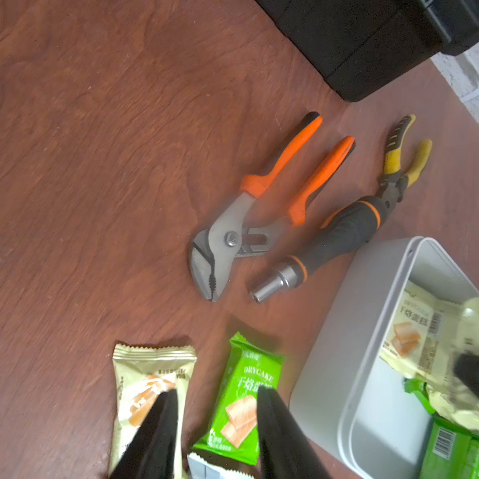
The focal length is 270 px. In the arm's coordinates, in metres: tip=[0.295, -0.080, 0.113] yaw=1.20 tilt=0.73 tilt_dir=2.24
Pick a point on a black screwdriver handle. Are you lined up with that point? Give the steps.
Black screwdriver handle: pixel (349, 228)
Going straight down, the gripper lands at: (160, 342)
Offset right in the picture: about 0.151 m
Offset up in the picture: about 0.080 m
Picture right, in the arm's axes = (cos(yaw), sin(yaw)) = (cos(1.20), sin(1.20)) = (0.362, 0.932)
Picture up, in the arm's axes = (-sin(yaw), cos(yaw)) = (-0.932, 0.362)
Move = offset right * picture right + offset up * picture up = 0.151 * (0.362, 0.932) + 0.080 * (-0.932, 0.362) = (-0.020, 0.170) m
New position = tip + move = (0.295, -0.080) + (-0.020, 0.170) = (0.275, 0.090) m
Distance to move = sqrt((-0.020)^2 + 0.170^2) = 0.171 m
Lined up (within 0.02 m)? 0.171 >= 0.02, so no
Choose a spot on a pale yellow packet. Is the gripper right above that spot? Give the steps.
Pale yellow packet: pixel (152, 371)
Going straight down, the gripper lands at: (160, 342)
Offset right in the picture: about -0.008 m
Offset up in the picture: about -0.014 m
Picture right, in the arm's axes = (cos(yaw), sin(yaw)) = (cos(1.20), sin(1.20)) = (0.362, 0.932)
Picture up, in the arm's axes = (-sin(yaw), cos(yaw)) = (-0.932, 0.362)
Move = offset right * picture right + offset up * picture up = -0.008 * (0.362, 0.932) + (-0.014) * (-0.932, 0.362) = (0.010, -0.013) m
New position = tip + move = (0.295, -0.080) + (0.010, -0.013) = (0.305, -0.093) m
Distance to move = sqrt(0.010^2 + (-0.013)^2) = 0.016 m
Lined up (within 0.02 m)? 0.016 < 0.02, so yes
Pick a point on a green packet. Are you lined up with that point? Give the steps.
Green packet: pixel (253, 370)
Going straight down, the gripper lands at: (160, 342)
Offset right in the picture: about 0.064 m
Offset up in the picture: about -0.021 m
Picture right, in the arm's axes = (cos(yaw), sin(yaw)) = (cos(1.20), sin(1.20)) = (0.362, 0.932)
Picture up, in the arm's axes = (-sin(yaw), cos(yaw)) = (-0.932, 0.362)
Move = offset right * picture right + offset up * picture up = 0.064 * (0.362, 0.932) + (-0.021) * (-0.932, 0.362) = (0.043, 0.052) m
New position = tip + move = (0.295, -0.080) + (0.043, 0.052) = (0.338, -0.028) m
Distance to move = sqrt(0.043^2 + 0.052^2) = 0.067 m
Lined up (within 0.02 m)? 0.067 >= 0.02, so no
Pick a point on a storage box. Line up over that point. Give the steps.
Storage box: pixel (354, 411)
Going straight down, the gripper lands at: (160, 342)
Offset right in the picture: about 0.117 m
Offset up in the picture: about -0.042 m
Picture right, in the arm's axes = (cos(yaw), sin(yaw)) = (cos(1.20), sin(1.20)) = (0.362, 0.932)
Picture up, in the arm's axes = (-sin(yaw), cos(yaw)) = (-0.932, 0.362)
Move = offset right * picture right + offset up * picture up = 0.117 * (0.362, 0.932) + (-0.042) * (-0.932, 0.362) = (0.081, 0.094) m
New position = tip + move = (0.295, -0.080) + (0.081, 0.094) = (0.376, 0.014) m
Distance to move = sqrt(0.081^2 + 0.094^2) = 0.124 m
Lined up to begin with (within 0.02 m)? 0.124 >= 0.02, so no
